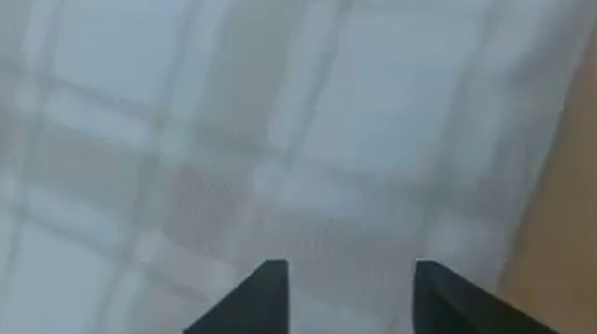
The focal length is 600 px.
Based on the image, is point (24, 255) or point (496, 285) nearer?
point (496, 285)

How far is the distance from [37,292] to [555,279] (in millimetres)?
147

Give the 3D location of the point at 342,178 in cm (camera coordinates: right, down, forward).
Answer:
(1.1, 0.3, 15.0)

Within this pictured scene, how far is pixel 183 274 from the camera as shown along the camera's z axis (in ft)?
0.545

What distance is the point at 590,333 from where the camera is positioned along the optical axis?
0.438ft

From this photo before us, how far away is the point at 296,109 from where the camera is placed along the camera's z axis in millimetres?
153

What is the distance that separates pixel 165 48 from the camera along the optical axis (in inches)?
6.44

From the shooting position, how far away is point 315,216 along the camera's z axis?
0.153m

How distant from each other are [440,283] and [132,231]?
10.4 cm

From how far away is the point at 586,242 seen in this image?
0.435ft

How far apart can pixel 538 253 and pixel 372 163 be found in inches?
1.72

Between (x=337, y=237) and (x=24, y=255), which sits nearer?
(x=337, y=237)

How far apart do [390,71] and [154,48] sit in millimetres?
65

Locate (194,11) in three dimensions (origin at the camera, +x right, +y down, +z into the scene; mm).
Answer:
(-27, -41, 160)

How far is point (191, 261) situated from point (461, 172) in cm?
7.6

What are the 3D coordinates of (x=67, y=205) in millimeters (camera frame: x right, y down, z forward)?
(-68, 12, 177)

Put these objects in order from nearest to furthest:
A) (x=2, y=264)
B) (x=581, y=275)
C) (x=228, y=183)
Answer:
(x=581, y=275) → (x=228, y=183) → (x=2, y=264)

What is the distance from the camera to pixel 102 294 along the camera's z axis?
6.89 inches

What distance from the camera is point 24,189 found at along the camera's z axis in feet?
0.596

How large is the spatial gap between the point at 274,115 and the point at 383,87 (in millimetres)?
29

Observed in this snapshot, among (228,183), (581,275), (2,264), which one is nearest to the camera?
(581,275)

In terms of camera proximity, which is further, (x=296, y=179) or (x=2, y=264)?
(x=2, y=264)

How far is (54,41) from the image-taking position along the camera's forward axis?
175 millimetres
